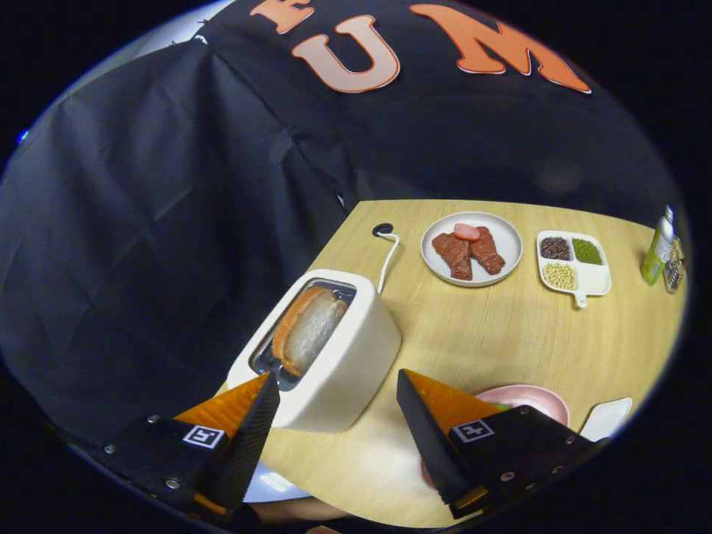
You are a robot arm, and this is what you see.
As the crow flies, the wooden table at (507, 341) to the cream toaster at (340, 348) is 25.9 centimeters.
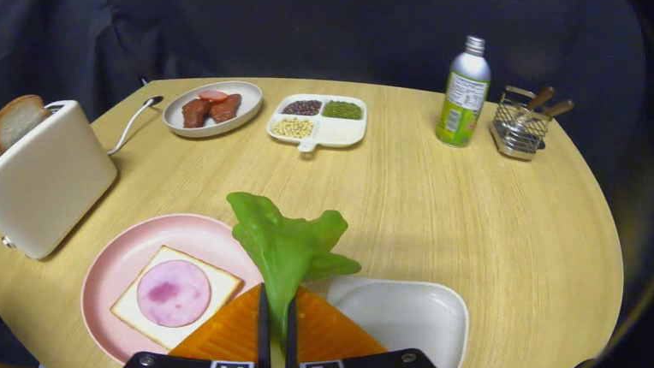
As the crow flies, the toaster at (40, 178) to the table at (477, 214) is 54.5 centimeters.
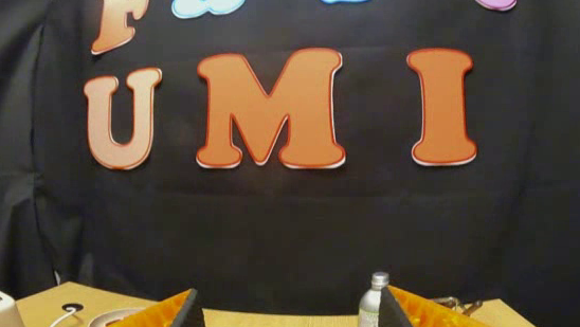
As the crow flies, the spot at (212, 321) to the spot at (159, 259) is 33.0 centimeters.
